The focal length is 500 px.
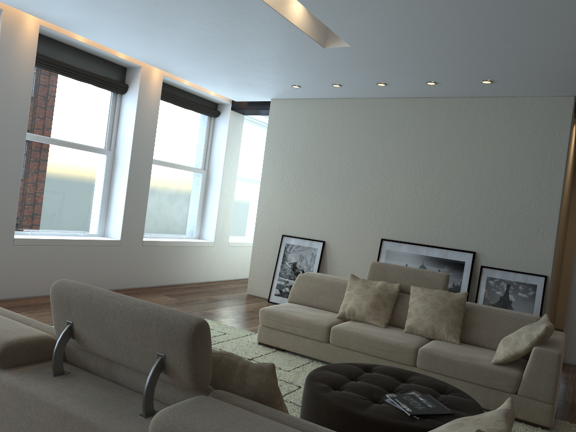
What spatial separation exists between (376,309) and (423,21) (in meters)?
2.52

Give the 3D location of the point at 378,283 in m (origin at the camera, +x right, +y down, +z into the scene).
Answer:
(0.88, 0.66, 4.84)

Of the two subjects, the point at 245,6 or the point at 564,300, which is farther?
the point at 564,300

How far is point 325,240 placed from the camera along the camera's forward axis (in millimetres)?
6964

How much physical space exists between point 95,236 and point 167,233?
1341 mm

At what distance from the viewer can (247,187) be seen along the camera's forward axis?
376 inches

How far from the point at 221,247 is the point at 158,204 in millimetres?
1423

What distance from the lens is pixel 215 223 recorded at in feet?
27.4

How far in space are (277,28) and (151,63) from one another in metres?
2.47

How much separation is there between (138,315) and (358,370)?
1.93m

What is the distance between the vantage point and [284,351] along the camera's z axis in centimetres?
471

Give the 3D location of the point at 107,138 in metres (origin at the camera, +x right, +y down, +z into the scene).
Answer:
(-2.43, -1.05, 6.73)

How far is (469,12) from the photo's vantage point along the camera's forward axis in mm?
3763

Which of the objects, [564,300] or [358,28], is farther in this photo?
[564,300]

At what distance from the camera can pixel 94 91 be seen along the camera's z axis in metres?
6.48

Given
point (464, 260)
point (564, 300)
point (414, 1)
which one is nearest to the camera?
point (414, 1)

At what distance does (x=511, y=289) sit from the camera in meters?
5.67

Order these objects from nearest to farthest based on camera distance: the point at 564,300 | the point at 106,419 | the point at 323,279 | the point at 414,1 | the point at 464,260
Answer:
1. the point at 106,419
2. the point at 414,1
3. the point at 323,279
4. the point at 464,260
5. the point at 564,300

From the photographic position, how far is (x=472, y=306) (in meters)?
4.56

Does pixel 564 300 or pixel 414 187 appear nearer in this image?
pixel 414 187

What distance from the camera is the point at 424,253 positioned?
20.4ft

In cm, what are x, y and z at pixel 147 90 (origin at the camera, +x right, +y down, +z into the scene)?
(-190, -170, 676)

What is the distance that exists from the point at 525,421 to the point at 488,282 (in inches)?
93.2
